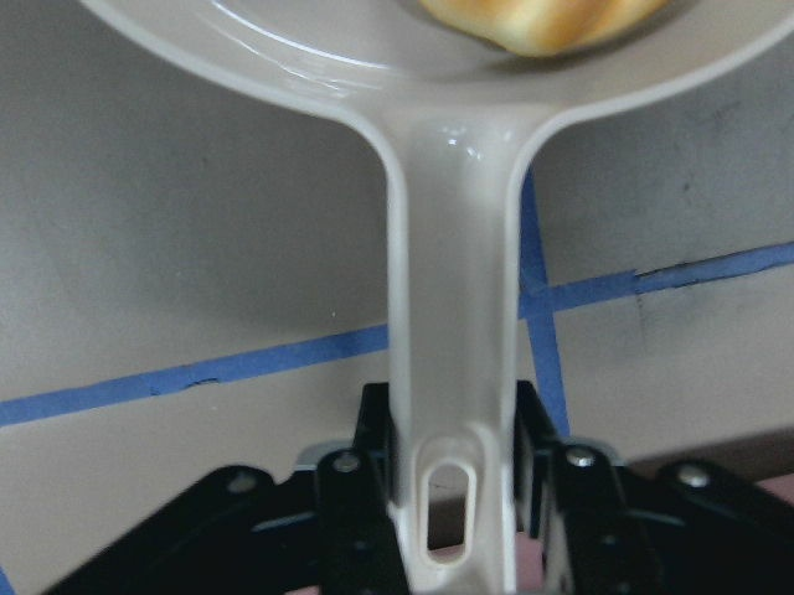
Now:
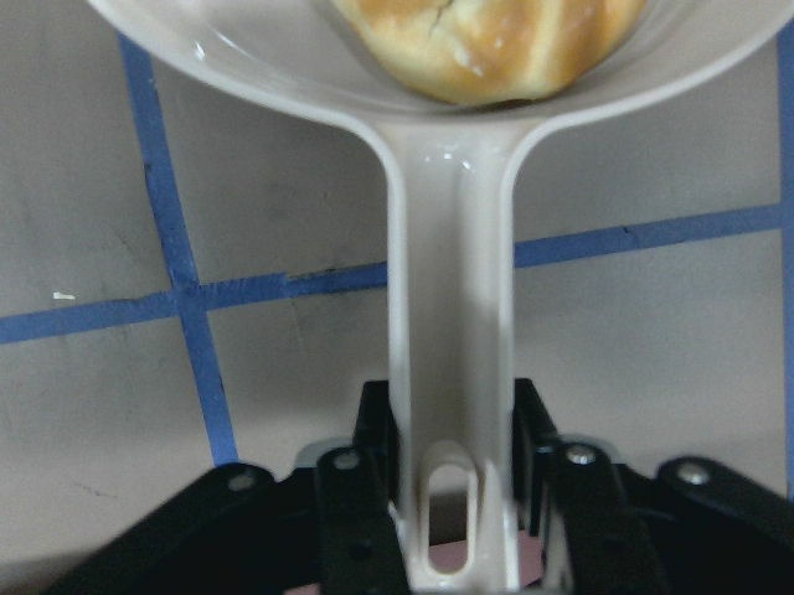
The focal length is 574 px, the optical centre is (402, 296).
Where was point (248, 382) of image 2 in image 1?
[591, 379]
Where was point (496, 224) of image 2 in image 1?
moved
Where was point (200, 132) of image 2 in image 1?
hidden
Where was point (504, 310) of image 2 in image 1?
moved
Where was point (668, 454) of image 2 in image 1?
out of view
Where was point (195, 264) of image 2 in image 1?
[544, 267]
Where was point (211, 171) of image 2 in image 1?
[564, 168]
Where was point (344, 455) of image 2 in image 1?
on the gripper
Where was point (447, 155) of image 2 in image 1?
moved
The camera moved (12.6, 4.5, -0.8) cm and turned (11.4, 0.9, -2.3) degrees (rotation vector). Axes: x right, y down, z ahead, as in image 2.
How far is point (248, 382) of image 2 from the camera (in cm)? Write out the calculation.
Same point in image 1: (591, 379)
Lens distortion: small
Corrected for the turn = (591, 379) rotated by (-11.4, -0.9, 2.3) degrees = (585, 508)
Disparity in x = 585 − 248 = 337 px
Pixels from centre = 585 − 402 = 183 px
Depth = (focal length × move right − pixels from centre × move ahead) ÷ disparity = (574 × 12.6 − 183 × (-0.8)) ÷ 337 = (7232.4 − (-146.4)) ÷ 337 = 7378.8 ÷ 337 = 21.9 cm
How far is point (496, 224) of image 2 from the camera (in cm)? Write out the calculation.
Same point in image 1: it moved, so can't triangulate
Depth ≈ 14.3 cm
